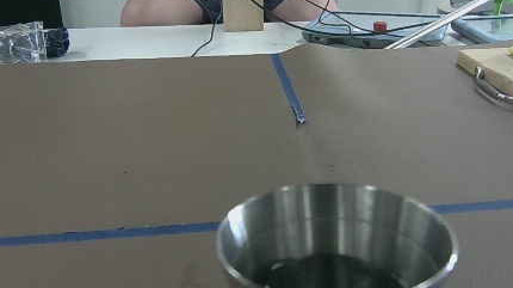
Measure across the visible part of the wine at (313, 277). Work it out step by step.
True span ≈ 4.9 cm
Edge pixels: (263, 277), (395, 277)
Span in the image = 395 - 263 = 132 px
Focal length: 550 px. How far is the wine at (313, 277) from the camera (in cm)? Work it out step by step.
Depth = focal length * true span / span in the image = 550 * 4.9 / 132 = 20.4 cm
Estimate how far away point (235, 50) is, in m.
1.145
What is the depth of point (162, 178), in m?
0.402
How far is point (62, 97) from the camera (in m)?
0.569
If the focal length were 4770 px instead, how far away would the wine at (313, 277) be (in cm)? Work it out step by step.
Depth = focal length * true span / span in the image = 4770 * 4.9 / 132 = 177.1 cm
